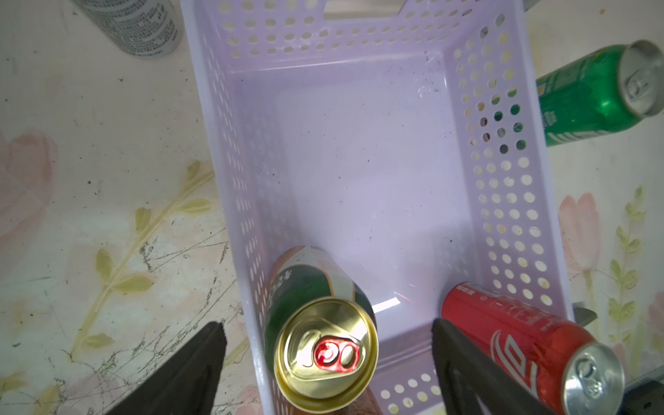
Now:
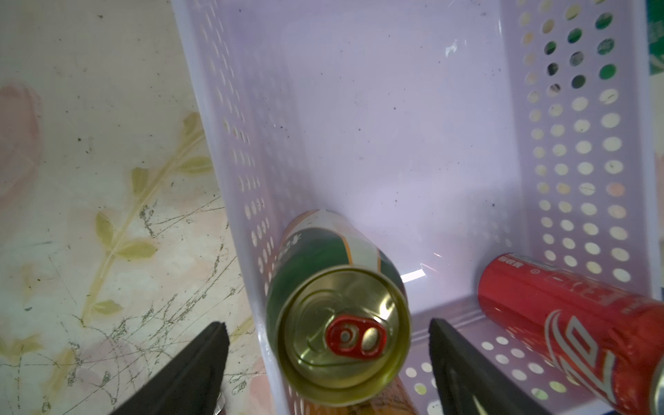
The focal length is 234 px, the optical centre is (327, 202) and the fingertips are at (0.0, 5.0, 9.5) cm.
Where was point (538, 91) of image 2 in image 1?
[478, 150]
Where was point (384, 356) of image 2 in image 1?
[359, 368]
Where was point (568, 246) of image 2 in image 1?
[509, 276]
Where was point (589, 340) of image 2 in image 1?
[520, 354]
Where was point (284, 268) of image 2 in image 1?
[279, 300]
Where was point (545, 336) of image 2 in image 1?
[491, 352]
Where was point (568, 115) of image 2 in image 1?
[499, 170]
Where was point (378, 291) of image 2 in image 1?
[353, 316]
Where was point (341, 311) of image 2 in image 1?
[325, 333]
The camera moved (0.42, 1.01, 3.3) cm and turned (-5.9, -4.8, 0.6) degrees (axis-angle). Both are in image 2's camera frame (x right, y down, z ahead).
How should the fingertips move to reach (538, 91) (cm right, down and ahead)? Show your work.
Match in image 1: (478, 150)
Lens distortion: small, but non-square pixels can throw off triangulation
Estimated depth ≈ 19.3 cm
Right of the camera ≈ 17.5 cm
Down from the camera ≈ -8.6 cm
Offset = (right, down, depth) − fingertips = (17.5, -8.6, 19.3) − (0.0, 5.0, 9.5) = (17.5, -13.6, 9.8) cm
Would the fingertips close on that exact spot? no
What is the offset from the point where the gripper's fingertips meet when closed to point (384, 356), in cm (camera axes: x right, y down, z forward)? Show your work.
Match in image 1: (359, 368)
Lens distortion: small, but non-square pixels can throw off triangulation
Estimated depth ≈ 9.6 cm
Right of the camera ≈ 2.3 cm
Down from the camera ≈ 6.0 cm
Offset = (right, down, depth) − fingertips = (2.3, 6.0, 9.6) − (0.0, 5.0, 9.5) = (2.3, 1.0, 0.1) cm
Would the fingertips close on that exact spot? maybe
